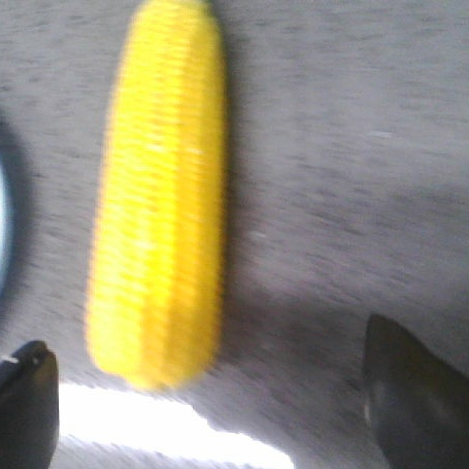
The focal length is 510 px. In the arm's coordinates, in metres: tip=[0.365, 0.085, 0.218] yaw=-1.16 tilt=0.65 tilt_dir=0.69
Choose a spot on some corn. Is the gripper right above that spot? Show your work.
Corn: pixel (153, 311)
Spot straight below the gripper: (267, 373)
Gap right in the picture ≈ -0.034 m
Gap up in the picture ≈ 0.021 m
Picture right, in the arm's axes = (cos(yaw), sin(yaw)) = (cos(-1.16), sin(-1.16)) = (0.399, -0.917)
Picture up, in the arm's axes = (-sin(yaw), cos(yaw)) = (0.917, 0.399)
Move = gap right * picture right + gap up * picture up = -0.034 * (0.399, -0.917) + 0.021 * (0.917, 0.399) = (0.006, 0.040) m
Goal = tip + move = (0.365, 0.085) + (0.006, 0.040) = (0.371, 0.125) m
Length of the move = sqrt(0.006^2 + 0.040^2) = 0.040 m
Lined up (within 0.02 m)? 0.040 >= 0.02, so no
